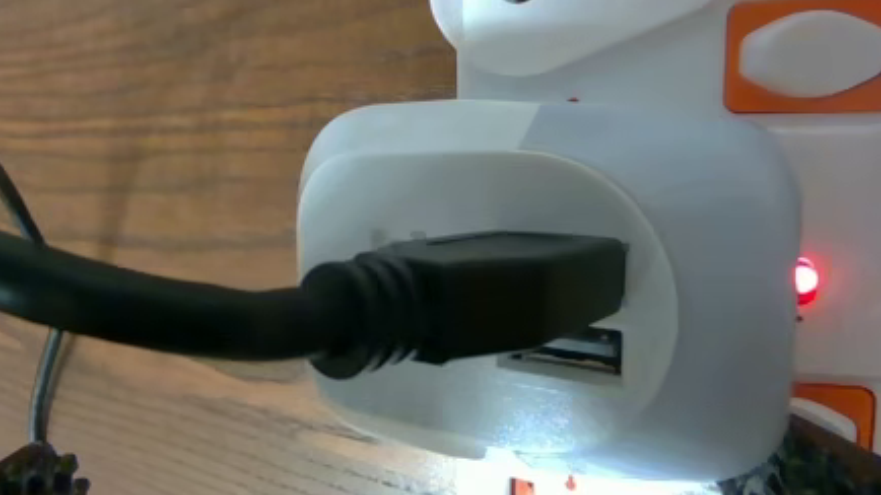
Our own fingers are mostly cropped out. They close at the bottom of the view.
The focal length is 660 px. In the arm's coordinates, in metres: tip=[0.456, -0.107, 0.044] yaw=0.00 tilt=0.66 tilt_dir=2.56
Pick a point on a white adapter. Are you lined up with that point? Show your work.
White adapter: at (650, 396)
Going straight down, the gripper lands at: (517, 381)
Error right in the image ≈ 0.037 m
Error up in the image ≈ 0.020 m (as if seen from straight overhead; perspective puts the point's pixel below the landing spot)
Image right, in the arm's axes = (cos(yaw), sin(yaw)) = (cos(0.00), sin(0.00)) = (1.000, 0.000)
Image up, in the arm's axes = (-sin(yaw), cos(yaw)) = (0.000, 1.000)
Move = error right × image right + error up × image up = 0.037 × (1.000, 0.000) + 0.020 × (0.000, 1.000) = (0.037, 0.020) m
Target = tip + move = (0.456, -0.107) + (0.037, 0.020) = (0.493, -0.087) m
Length of the move = √(0.037² + 0.020²) = 0.042 m
Lined up (within 0.02 m)? 0.042 ≥ 0.02, so no
